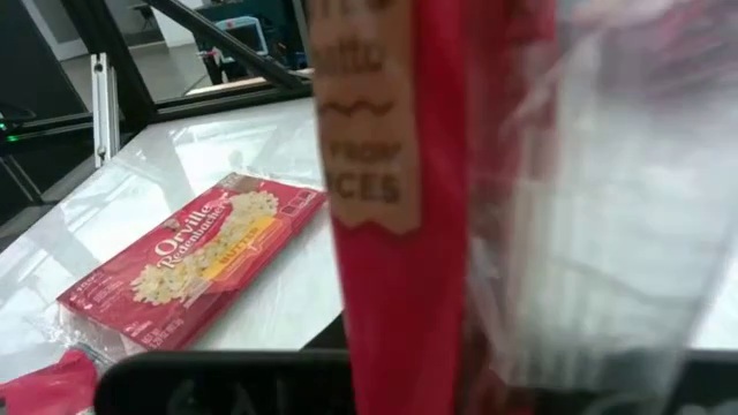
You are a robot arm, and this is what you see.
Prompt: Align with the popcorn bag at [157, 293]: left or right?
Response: left

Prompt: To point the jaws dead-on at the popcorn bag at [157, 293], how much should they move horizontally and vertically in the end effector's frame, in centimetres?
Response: left: 13.6 cm / down: 6.7 cm

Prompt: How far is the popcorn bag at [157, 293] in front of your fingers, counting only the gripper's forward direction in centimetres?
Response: 9.0 cm

